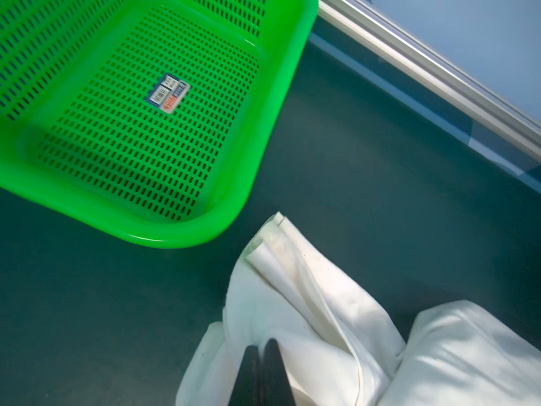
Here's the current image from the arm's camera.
Is the distance from the camera to point column 48, row 378 smaller than the distance from the camera to point column 501, row 195? Yes or no? -> Yes
how far away is point column 374, row 341 from point column 111, row 41
(Unit: cm) -> My estimate is 46.6 centimeters.
between point column 396, row 290 and point column 374, row 341 which is further from camera -> Probably point column 396, row 290.
Does the gap between the lens and point column 111, row 41 exceed 62 centimeters? Yes or no? -> No
